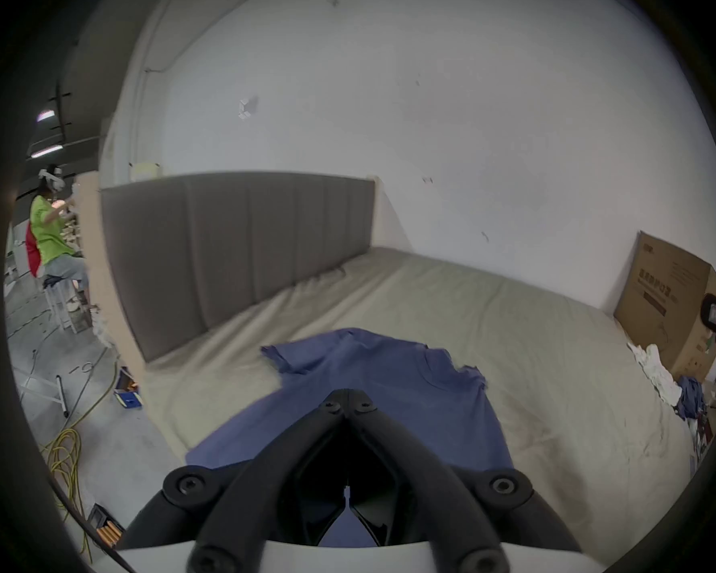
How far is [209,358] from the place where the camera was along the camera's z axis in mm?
370

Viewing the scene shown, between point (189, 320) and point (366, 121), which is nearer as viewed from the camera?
point (189, 320)

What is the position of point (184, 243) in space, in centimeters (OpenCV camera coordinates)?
(-33.3, -8.6, 35.1)

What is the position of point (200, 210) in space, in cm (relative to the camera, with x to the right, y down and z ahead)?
(-31.1, -15.4, 36.5)

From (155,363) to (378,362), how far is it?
456mm

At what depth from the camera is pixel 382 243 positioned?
126.0 cm

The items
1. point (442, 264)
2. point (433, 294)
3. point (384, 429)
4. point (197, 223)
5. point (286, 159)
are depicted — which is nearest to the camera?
point (384, 429)

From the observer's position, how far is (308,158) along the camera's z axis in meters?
1.266

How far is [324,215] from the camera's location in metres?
0.753

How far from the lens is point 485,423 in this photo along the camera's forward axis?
11.47 inches

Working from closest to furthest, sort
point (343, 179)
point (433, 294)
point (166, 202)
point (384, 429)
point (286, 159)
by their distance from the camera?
1. point (384, 429)
2. point (166, 202)
3. point (433, 294)
4. point (343, 179)
5. point (286, 159)

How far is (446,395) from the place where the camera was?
35.1 cm

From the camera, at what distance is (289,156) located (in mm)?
1319

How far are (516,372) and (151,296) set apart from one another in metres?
0.755

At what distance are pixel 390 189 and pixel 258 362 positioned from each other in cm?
105.8

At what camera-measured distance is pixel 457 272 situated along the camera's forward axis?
961 millimetres

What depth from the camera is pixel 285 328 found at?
49.5 centimetres

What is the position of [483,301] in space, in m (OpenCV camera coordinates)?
(0.431, 0.049, 0.709)

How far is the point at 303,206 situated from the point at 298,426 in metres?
0.660

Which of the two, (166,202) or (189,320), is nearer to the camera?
(166,202)

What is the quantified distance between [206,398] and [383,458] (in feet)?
1.198

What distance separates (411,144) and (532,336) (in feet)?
3.307

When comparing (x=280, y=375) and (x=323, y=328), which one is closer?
(x=280, y=375)
